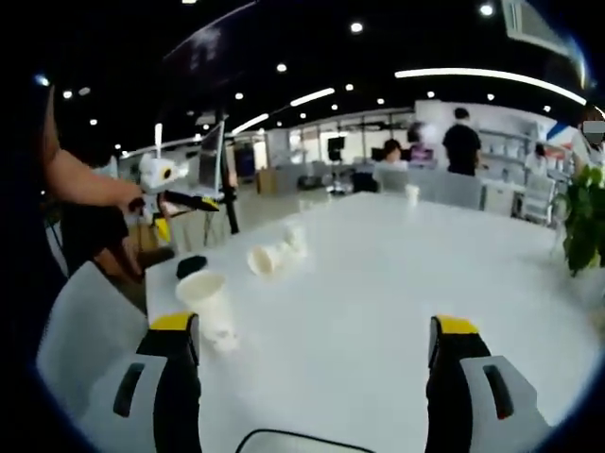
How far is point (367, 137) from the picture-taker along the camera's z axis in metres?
5.273

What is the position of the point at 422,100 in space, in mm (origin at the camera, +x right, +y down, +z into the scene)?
(2694, -3155, 3568)

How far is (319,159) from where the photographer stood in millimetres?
5654

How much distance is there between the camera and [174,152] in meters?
4.543

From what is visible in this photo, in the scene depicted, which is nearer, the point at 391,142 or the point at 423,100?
the point at 391,142

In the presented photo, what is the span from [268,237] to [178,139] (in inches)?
237.58

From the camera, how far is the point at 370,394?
0.158m

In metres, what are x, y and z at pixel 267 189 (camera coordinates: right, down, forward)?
(-1.234, -1.119, 5.374)

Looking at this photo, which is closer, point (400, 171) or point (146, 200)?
point (146, 200)

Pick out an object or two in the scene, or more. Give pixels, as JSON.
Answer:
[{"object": "potted plant", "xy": [586, 222]}]

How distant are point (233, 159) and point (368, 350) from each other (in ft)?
19.553

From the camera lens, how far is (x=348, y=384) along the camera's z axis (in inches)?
6.96

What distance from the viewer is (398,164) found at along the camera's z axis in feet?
6.362

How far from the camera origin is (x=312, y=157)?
560.3 centimetres

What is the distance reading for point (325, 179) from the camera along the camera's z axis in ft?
18.772

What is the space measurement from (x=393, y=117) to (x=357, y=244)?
18.855ft

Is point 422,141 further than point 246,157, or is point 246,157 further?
point 246,157

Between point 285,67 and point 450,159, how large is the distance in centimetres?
274.1
